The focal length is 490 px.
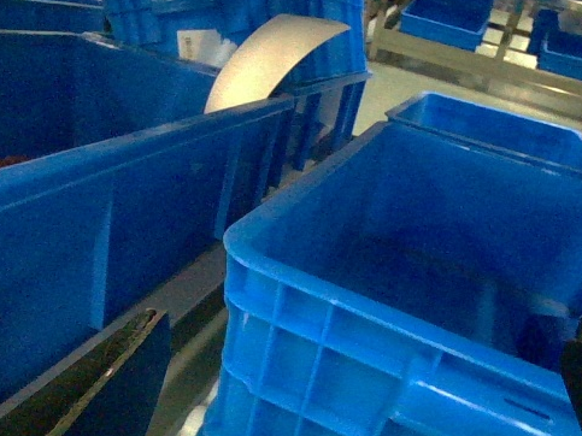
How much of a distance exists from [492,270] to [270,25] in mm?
441

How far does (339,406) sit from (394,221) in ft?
1.40

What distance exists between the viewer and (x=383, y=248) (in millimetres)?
651

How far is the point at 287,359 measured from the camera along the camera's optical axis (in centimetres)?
25.8

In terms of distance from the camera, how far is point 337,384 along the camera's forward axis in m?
0.25

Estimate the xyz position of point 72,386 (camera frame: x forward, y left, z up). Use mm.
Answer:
(79, 34, -26)

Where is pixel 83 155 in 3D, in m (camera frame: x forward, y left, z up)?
(0.319, 0.131, 0.040)

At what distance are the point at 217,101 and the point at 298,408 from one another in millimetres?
468

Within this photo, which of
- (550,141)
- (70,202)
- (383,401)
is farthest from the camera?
(550,141)

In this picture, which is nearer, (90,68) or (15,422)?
(15,422)

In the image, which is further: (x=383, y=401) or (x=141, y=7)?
(x=141, y=7)

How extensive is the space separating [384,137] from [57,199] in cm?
41.5

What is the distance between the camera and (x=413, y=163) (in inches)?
24.67

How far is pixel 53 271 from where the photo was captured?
334 mm

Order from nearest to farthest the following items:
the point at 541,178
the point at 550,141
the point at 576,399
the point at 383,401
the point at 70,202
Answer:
the point at 576,399
the point at 383,401
the point at 70,202
the point at 541,178
the point at 550,141

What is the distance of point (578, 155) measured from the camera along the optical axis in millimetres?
820

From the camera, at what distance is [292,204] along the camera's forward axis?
32.4 cm

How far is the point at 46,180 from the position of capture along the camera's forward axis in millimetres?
293

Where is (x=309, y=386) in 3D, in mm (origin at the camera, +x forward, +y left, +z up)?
(254, -10, -88)

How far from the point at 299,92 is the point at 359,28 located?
37.9 cm

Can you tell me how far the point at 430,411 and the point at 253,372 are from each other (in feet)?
0.33

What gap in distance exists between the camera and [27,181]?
28.0 cm

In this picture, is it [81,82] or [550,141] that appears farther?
[550,141]
